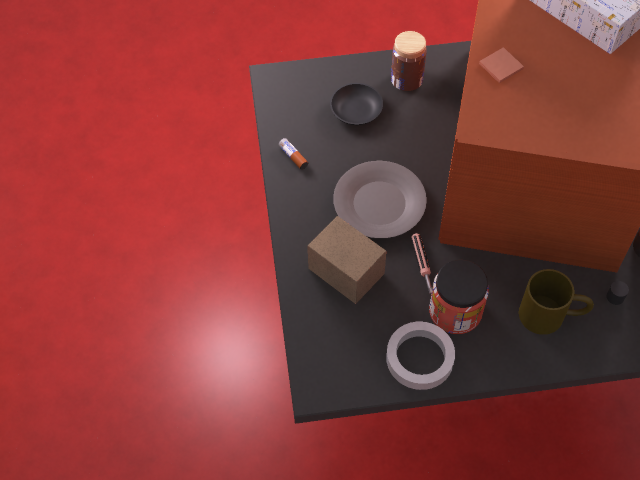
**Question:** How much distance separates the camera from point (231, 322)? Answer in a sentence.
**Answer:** Measured from the camera, point (231, 322) is 226 centimetres away.

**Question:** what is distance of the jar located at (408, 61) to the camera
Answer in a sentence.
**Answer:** The distance between the lens and the jar located at (408, 61) is 174 centimetres.

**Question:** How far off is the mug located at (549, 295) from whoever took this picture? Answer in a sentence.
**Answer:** The mug located at (549, 295) has a depth from the camera of 158 centimetres.

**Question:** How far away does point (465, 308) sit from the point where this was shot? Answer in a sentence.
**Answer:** The camera is separated from point (465, 308) by 149 centimetres.

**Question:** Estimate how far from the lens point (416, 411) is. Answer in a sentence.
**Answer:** The camera is separated from point (416, 411) by 215 centimetres.

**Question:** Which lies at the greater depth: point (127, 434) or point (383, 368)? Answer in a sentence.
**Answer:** Of point (127, 434) and point (383, 368), the more distant from the viewpoint is point (127, 434).

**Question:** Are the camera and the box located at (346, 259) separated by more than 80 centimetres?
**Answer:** yes

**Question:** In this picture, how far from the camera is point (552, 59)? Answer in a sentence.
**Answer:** Looking through the camera, point (552, 59) is about 149 centimetres away.

